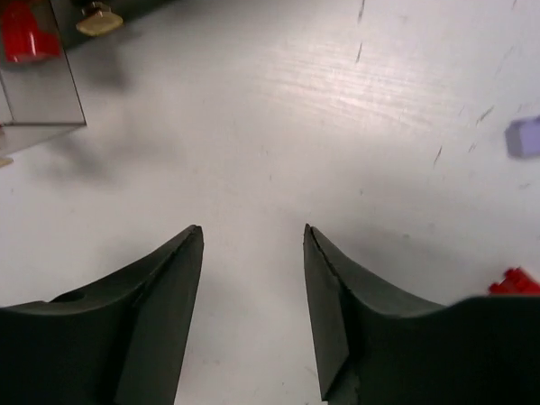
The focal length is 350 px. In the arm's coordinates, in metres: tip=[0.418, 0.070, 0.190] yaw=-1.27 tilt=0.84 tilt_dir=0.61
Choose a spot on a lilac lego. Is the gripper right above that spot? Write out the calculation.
Lilac lego: at (531, 136)
Spot straight below the gripper: (324, 195)
Offset right in the image ≈ 0.141 m
Offset up in the image ≈ 0.047 m
Image right, in the arm's axes = (cos(yaw), sin(yaw)) = (cos(-1.27), sin(-1.27)) = (0.296, -0.955)
Image up, in the arm's axes = (-sin(yaw), cos(yaw)) = (0.955, 0.296)
Move = offset right × image right + offset up × image up = 0.141 × (0.296, -0.955) + 0.047 × (0.955, 0.296) = (0.087, -0.121) m
Goal = tip + move = (0.418, 0.070) + (0.087, -0.121) = (0.505, -0.051) m
Distance to move = √(0.087² + (-0.121)²) = 0.149 m
Lined up (within 0.02 m)? 0.149 ≥ 0.02, so no
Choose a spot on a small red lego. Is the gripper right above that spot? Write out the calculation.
Small red lego: at (517, 282)
Spot straight below the gripper: (324, 195)
Offset right in the image ≈ 0.147 m
Offset up in the image ≈ -0.058 m
Image right, in the arm's axes = (cos(yaw), sin(yaw)) = (cos(-1.27), sin(-1.27)) = (0.296, -0.955)
Image up, in the arm's axes = (-sin(yaw), cos(yaw)) = (0.955, 0.296)
Move = offset right × image right + offset up × image up = 0.147 × (0.296, -0.955) + (-0.058) × (0.955, 0.296) = (-0.012, -0.158) m
Goal = tip + move = (0.418, 0.070) + (-0.012, -0.158) = (0.406, -0.088) m
Distance to move = √((-0.012)² + (-0.158)²) = 0.158 m
Lined up (within 0.02 m)? 0.158 ≥ 0.02, so no
